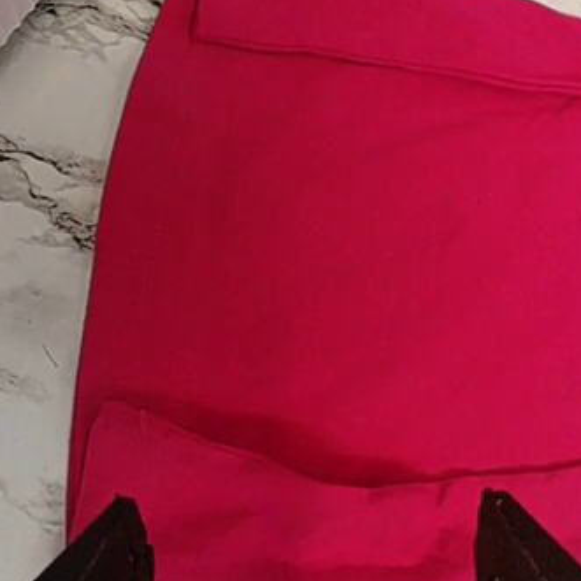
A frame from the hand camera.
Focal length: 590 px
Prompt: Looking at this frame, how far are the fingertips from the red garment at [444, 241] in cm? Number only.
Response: 14.0

